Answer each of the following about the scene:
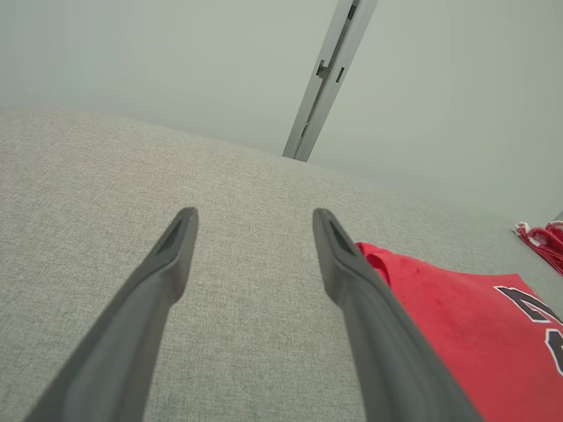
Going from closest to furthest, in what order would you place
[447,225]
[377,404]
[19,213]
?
[377,404] → [19,213] → [447,225]

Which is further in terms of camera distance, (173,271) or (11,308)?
(11,308)

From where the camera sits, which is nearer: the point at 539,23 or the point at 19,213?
the point at 19,213

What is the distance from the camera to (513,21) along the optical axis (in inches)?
26.83

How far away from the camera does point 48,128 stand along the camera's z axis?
316 mm

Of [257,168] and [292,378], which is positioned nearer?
[292,378]

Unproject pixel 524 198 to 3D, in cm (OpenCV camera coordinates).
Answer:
(80.2, -4.1, 101.2)

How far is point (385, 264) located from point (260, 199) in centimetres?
14.8

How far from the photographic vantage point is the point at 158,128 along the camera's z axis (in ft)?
1.38

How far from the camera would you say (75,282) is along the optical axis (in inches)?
7.07

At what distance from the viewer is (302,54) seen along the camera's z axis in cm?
64.9

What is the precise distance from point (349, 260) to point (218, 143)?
39.5 centimetres

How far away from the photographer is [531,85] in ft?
2.57

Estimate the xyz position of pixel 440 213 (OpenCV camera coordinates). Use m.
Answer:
(0.252, 0.003, 0.484)

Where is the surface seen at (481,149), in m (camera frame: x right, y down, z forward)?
(0.576, -0.178, 0.873)

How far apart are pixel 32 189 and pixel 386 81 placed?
2.459ft

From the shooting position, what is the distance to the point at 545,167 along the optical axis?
94.7 centimetres

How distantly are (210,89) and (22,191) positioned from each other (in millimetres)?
521

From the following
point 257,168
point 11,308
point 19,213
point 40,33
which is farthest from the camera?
point 40,33

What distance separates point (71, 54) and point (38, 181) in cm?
51.8

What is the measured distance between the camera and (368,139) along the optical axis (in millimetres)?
801

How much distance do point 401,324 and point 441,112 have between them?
0.87 metres

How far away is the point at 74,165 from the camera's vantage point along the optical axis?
269 millimetres
